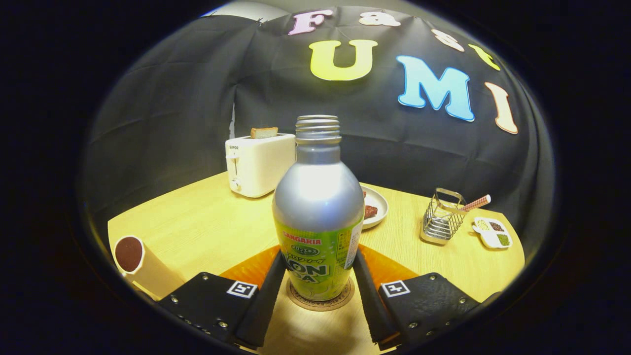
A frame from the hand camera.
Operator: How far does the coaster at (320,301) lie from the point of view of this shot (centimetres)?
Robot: 13.3 cm from the camera.
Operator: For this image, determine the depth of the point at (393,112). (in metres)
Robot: The point at (393,112) sits about 0.490 m away.
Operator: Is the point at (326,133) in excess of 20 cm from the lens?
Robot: no
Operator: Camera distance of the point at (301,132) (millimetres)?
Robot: 86 mm, roughly.
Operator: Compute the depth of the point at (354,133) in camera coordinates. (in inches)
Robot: Maybe 23.0 in.
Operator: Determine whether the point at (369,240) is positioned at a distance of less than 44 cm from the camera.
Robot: yes
